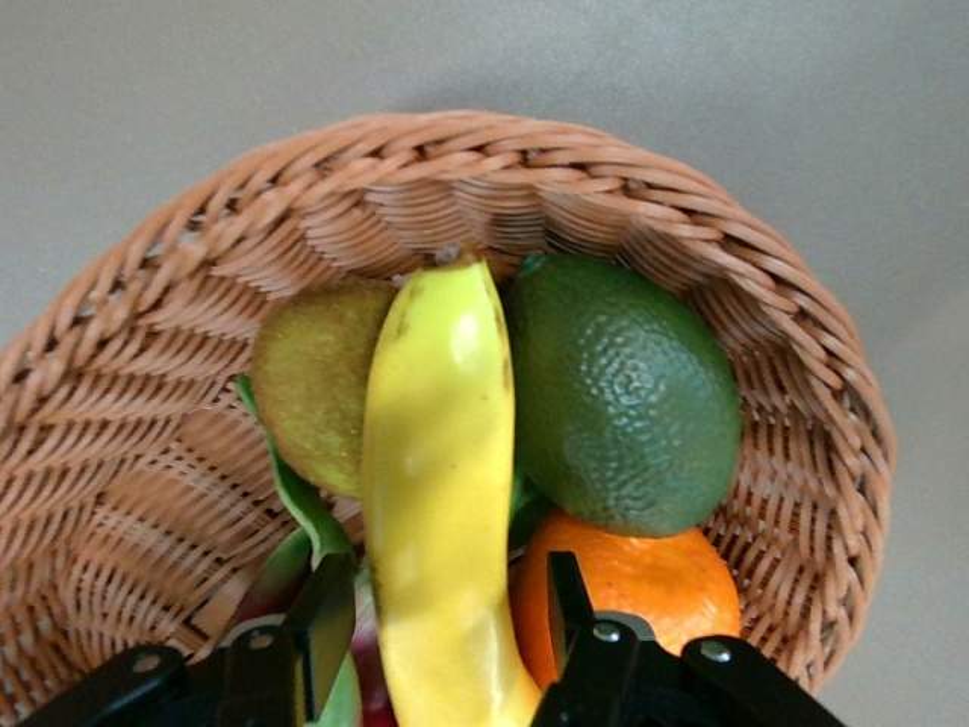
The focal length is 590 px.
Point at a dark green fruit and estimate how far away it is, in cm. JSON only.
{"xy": [623, 396], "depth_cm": 13.9}
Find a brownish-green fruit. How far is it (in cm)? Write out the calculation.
Location: (312, 380)
Edges: (297, 473), (331, 285)
Span in the image = sqrt((331 - 297)**2 + (473 - 285)**2) = 191 px
Real span ~ 5.3 cm
Distance from the camera = focal length * real span / span in the image = 590 * 5.3 / 191 = 16.4 cm
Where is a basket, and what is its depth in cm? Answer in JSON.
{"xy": [607, 184], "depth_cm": 13.1}
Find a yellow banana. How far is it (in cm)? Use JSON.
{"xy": [438, 455], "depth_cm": 12.8}
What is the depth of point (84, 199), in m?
0.198
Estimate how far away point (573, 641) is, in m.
0.116
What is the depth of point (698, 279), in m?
0.152
